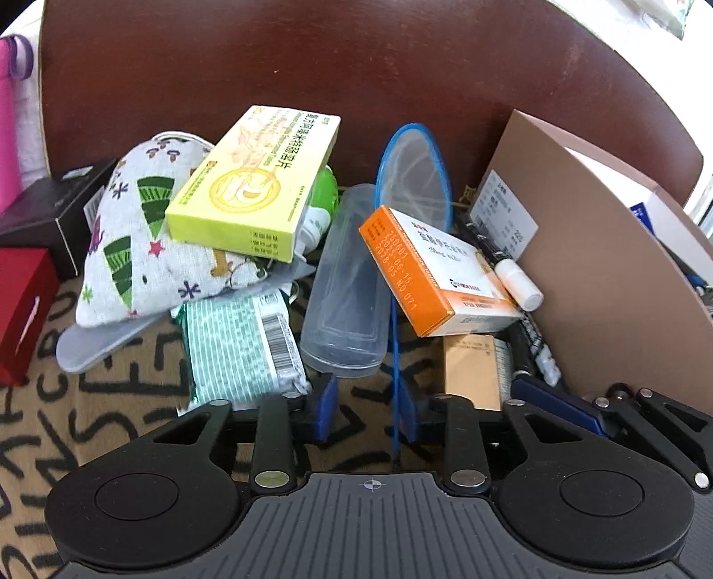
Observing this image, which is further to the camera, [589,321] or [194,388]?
[589,321]

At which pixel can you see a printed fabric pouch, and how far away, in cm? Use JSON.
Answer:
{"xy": [134, 236], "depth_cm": 13.7}

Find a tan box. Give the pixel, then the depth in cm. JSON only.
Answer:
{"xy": [473, 370], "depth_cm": 16.5}

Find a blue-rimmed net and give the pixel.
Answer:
[415,174]

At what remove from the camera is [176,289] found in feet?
0.48

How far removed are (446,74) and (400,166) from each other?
113 mm

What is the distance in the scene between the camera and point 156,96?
6.77 inches

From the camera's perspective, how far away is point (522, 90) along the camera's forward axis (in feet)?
0.74

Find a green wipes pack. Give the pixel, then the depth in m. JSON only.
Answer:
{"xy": [241, 348], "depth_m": 0.140}

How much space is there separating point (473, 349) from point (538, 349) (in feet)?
0.22

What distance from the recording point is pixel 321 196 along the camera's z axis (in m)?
0.21

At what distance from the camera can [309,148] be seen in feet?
0.58

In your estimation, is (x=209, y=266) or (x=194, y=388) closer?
(x=194, y=388)

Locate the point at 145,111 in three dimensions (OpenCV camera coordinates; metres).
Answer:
(-0.169, -0.145, 0.177)

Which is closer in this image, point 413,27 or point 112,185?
point 112,185

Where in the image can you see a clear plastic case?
(348,285)

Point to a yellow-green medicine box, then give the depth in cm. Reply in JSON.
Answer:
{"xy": [256, 183], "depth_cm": 15.2}

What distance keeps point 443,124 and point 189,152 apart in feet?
0.65

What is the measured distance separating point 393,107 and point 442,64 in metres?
0.05

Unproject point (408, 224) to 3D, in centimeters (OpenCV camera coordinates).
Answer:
(1.9, -4.0, 16.4)

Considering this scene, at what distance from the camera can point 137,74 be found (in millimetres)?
153

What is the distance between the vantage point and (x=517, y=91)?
0.743 ft

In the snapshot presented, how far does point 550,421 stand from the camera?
80 mm
